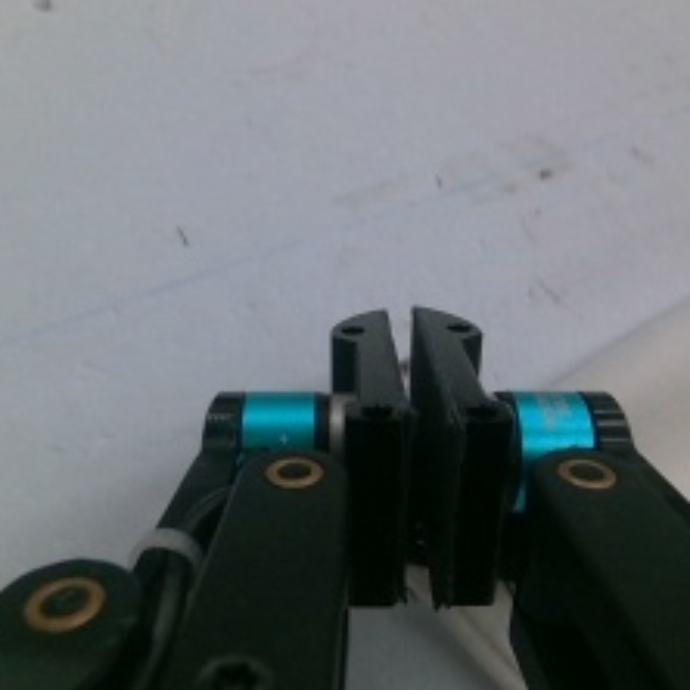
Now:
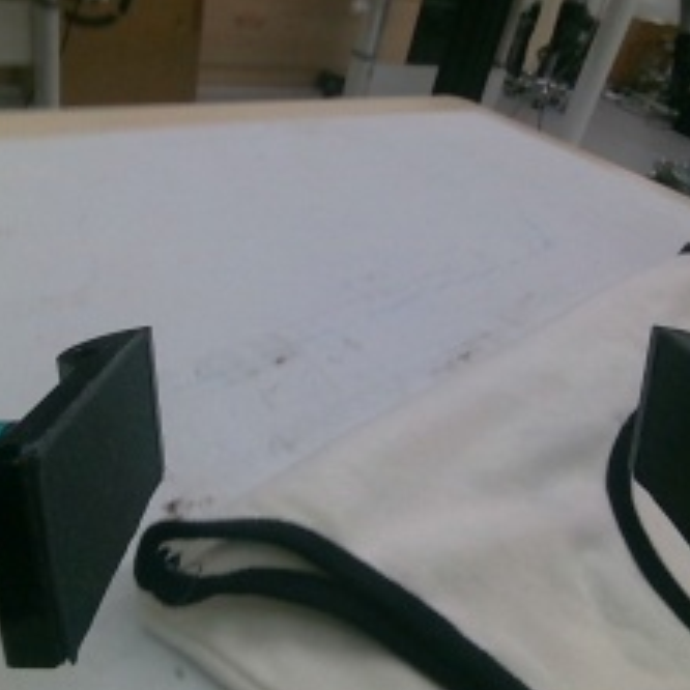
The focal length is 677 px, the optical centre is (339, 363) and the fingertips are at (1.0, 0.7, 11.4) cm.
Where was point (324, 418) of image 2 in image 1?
[603, 261]
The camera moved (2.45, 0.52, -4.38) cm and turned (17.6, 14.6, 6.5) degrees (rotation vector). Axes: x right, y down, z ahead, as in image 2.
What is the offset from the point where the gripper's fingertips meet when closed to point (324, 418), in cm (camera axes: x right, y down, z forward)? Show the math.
Match in image 1: (603, 261)
Lens distortion: small
Without the rotation = (603, 261) rotated by (-17.6, -14.6, -6.5) degrees = (416, 453)
Parallax in x = 416 - 324 = 92 px
Pixels from centre = 416 - 339 = 77 px
Depth = (focal length * move right - pixels from centre * move ahead) / parallax = (677 * 2.45 - 77 * (-4.38)) / 92 = (1658.65 - (-337.26)) / 92 = 1995.91 / 92 = 21.7 cm
Right of the camera = (x - centre x) * depth / focal length = (324 - 339) * 21.7 / 677 = -0.5 cm
Down from the camera = (y - centre y) * depth / focal length = (418 - 363) * 21.7 / 677 = 1.8 cm
From the fingertips = (right, down, depth) - fingertips = (-0.5, 1.8, 21.7) - (1.0, 0.7, 11.4) = (-1.5, 1.1, 10.3) cm
Between the fingers? no
